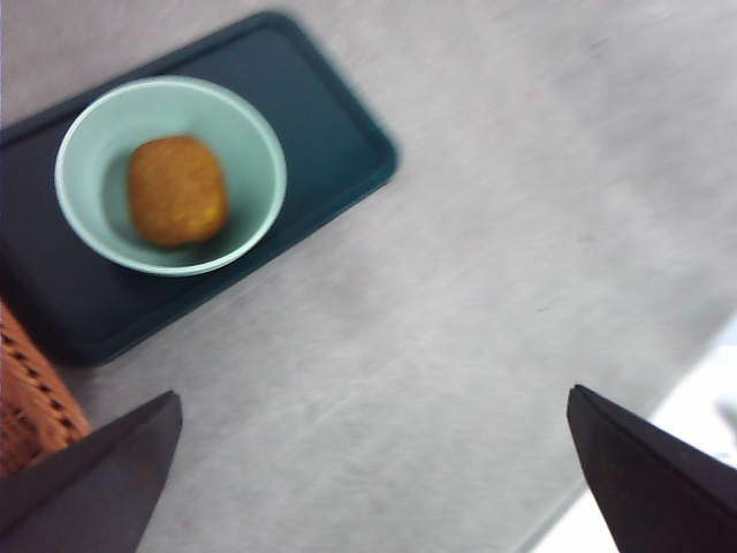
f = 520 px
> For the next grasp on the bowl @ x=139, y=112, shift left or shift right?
Left.
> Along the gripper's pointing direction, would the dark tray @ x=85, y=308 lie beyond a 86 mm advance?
Yes.
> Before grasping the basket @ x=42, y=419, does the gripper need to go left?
Yes.
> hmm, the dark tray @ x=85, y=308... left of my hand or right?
Left.
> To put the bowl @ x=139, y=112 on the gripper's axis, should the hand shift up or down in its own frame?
Up.
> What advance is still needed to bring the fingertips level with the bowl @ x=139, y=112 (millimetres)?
237 mm.
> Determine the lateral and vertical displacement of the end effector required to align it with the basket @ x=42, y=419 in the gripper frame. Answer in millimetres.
165 mm left, 85 mm down.
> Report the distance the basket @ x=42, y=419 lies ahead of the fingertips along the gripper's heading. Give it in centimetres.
11.1 cm.
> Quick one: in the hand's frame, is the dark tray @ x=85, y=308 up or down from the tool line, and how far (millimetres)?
58 mm down.
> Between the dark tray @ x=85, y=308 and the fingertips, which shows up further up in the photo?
The dark tray @ x=85, y=308.
